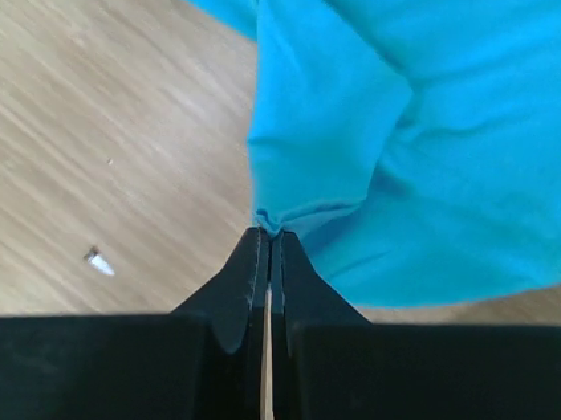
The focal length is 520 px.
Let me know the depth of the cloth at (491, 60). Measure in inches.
approx. 8.8 inches
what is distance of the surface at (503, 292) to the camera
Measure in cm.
approx. 25.4 centimetres
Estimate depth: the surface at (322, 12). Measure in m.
approx. 0.221 metres
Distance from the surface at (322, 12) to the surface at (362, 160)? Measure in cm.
approx. 6.7 centimetres
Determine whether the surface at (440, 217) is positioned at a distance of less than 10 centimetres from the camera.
no
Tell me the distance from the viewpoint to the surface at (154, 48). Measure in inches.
approx. 9.9 inches
